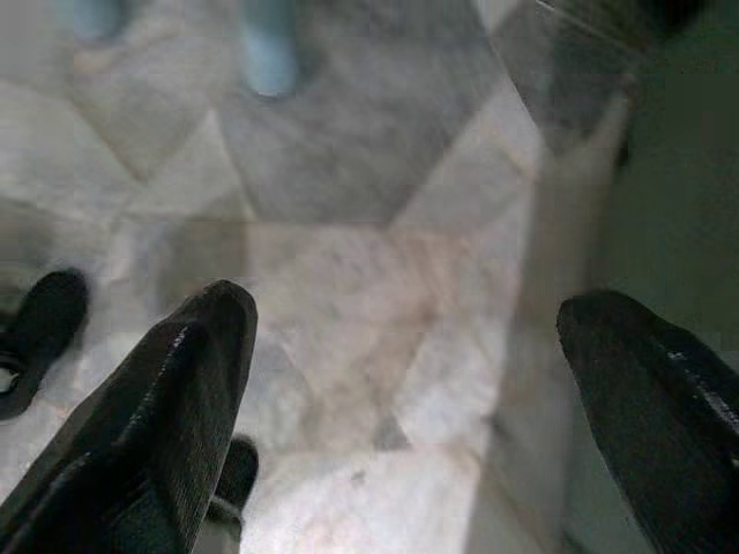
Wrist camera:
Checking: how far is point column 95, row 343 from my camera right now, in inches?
23.7 inches
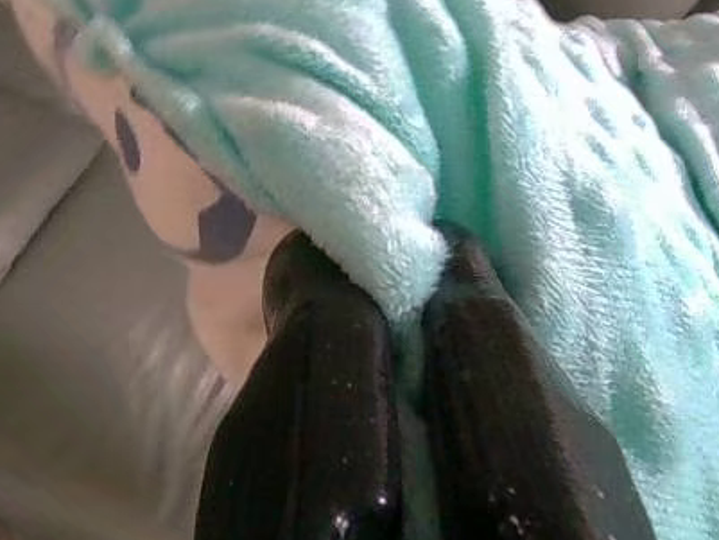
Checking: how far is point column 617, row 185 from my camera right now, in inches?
4.6 inches
